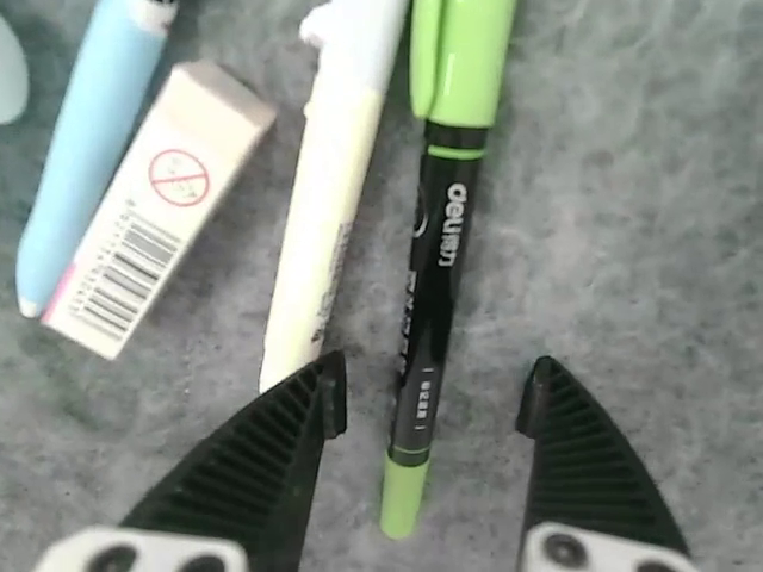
Prompt: What does the eraser measure lengthwise (metres)? No need to be exact. Answer in JSON.
Response: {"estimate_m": 0.06}

Prompt: Not the pixel distance, the real one: how far is the eraser at x=149, y=227 from the green highlighter at x=432, y=298 (metres)? No need to be exact. Answer in JSON.
Response: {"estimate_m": 0.05}

